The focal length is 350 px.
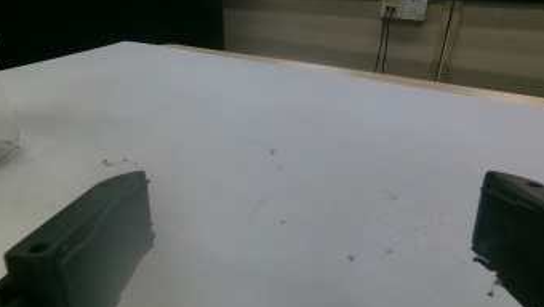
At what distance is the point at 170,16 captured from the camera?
119.6 cm

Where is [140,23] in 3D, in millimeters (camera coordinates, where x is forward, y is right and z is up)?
(1089, -407, 403)

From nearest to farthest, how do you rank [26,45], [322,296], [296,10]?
1. [322,296]
2. [26,45]
3. [296,10]

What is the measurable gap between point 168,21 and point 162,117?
3.162 feet

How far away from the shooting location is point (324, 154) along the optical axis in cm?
28.4

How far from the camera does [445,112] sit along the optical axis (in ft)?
1.165

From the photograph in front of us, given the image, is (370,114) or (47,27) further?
(47,27)

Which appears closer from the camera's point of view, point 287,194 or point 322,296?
point 322,296

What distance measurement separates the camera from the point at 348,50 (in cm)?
154.8

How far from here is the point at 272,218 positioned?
0.215 meters

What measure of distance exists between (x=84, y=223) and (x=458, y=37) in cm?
155.6

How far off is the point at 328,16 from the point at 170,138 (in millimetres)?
1385

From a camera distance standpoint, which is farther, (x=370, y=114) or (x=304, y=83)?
(x=304, y=83)

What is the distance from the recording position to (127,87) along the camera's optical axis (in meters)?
0.436

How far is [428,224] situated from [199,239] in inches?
5.39

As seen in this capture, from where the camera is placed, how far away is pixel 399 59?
58.22 inches

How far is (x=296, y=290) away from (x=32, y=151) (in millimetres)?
258

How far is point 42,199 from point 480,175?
0.312 meters

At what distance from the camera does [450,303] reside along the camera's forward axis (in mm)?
160

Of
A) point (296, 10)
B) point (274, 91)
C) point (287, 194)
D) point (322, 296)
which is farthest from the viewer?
point (296, 10)

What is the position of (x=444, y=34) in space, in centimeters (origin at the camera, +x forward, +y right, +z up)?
(135.8, 67.8, 46.9)

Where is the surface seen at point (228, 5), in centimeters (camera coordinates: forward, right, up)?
(170.9, -21.2, 72.0)

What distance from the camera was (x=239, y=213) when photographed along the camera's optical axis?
21.9 cm
